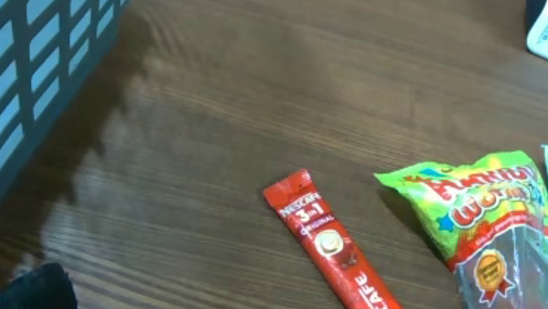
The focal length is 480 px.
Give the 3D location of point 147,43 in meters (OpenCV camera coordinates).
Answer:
(-0.099, -0.088, 0.388)

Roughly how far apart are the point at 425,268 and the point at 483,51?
0.269m

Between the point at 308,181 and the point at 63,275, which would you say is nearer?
the point at 63,275

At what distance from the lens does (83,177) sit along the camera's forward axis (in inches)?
12.18

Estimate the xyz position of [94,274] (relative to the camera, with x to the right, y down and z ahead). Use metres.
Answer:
(-0.096, 0.064, 0.276)

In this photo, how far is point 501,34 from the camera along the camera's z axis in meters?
0.497

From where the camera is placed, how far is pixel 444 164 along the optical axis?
0.370 metres

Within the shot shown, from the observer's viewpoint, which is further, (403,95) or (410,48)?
(410,48)

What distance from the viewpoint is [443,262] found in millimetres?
318

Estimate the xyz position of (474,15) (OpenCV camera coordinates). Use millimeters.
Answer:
(225, -155, 510)

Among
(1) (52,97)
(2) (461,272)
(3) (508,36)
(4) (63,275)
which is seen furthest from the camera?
(3) (508,36)

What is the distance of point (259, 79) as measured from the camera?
0.387 meters

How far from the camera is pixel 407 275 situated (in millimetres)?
308

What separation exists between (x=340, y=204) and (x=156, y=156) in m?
0.127

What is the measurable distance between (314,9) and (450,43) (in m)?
0.144

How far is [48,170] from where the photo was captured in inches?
12.11

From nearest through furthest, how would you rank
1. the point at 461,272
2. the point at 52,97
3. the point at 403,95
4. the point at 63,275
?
the point at 63,275, the point at 52,97, the point at 461,272, the point at 403,95

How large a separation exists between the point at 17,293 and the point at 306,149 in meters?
0.280

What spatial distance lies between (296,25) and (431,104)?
14.2 centimetres

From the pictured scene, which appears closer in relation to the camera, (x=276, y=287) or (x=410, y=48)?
(x=276, y=287)

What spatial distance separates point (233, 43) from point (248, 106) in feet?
0.233

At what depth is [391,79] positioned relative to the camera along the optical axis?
41.8cm

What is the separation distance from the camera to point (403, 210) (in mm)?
337
